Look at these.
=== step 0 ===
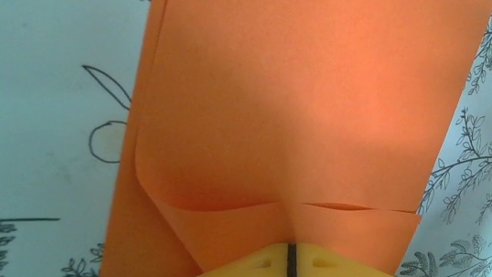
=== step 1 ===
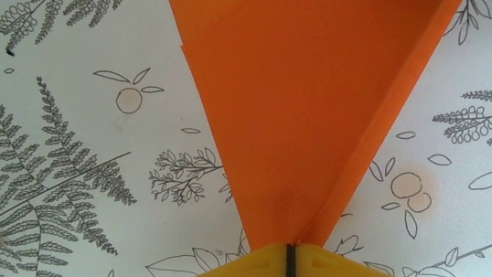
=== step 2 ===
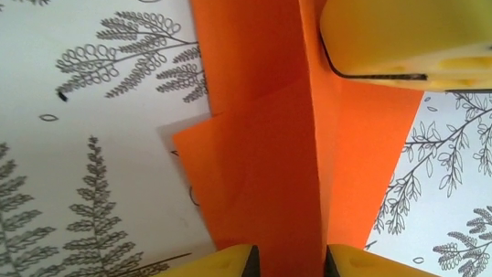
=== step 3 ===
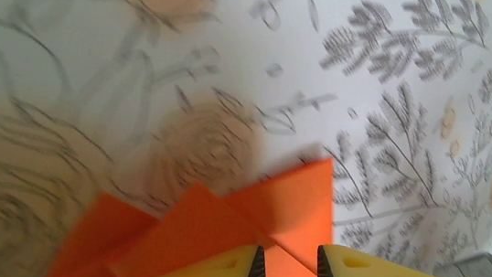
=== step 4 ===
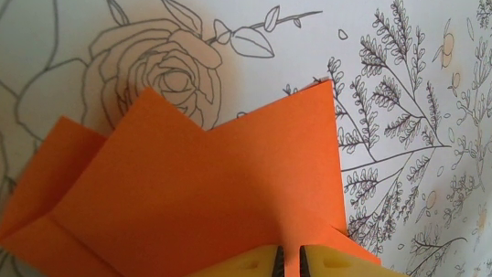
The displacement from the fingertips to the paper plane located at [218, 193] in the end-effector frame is 1 in to the left, 1 in up and 0 in back.
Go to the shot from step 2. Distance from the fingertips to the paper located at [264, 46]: 2 in.
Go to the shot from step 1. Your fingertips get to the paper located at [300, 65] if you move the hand 0 in to the right, 2 in up and 1 in forward.
